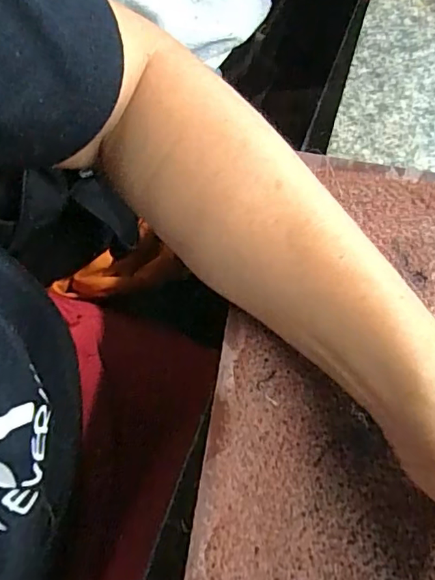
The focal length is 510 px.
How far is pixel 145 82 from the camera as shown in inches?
9.29

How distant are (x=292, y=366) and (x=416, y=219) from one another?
0.351 feet

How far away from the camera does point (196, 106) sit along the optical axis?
23.2cm

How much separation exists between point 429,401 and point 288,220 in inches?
3.55

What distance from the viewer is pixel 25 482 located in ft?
0.923

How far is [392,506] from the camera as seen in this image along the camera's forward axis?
24.4 cm

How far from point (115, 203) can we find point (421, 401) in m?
0.373

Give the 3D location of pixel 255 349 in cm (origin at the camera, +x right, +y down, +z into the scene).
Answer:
(2.1, 2.7, 26.5)

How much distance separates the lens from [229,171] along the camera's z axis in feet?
0.745

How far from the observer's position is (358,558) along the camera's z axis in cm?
24.1

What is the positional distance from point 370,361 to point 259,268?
0.202 ft

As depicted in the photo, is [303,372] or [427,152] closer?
[303,372]

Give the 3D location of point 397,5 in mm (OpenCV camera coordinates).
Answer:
(134, -212, 335)

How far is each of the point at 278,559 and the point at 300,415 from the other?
5.8 cm

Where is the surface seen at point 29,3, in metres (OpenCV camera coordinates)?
(-0.071, -0.109, 0.187)

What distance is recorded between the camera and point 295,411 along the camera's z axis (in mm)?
257

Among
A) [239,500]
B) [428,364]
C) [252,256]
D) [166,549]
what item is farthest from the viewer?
[166,549]

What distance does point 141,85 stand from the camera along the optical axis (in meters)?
0.236

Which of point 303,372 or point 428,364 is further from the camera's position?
point 303,372

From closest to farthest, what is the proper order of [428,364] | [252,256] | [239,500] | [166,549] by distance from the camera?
[428,364], [252,256], [239,500], [166,549]

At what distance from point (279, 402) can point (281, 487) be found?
36 mm

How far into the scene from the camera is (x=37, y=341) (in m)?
0.305

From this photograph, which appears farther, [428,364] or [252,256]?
[252,256]
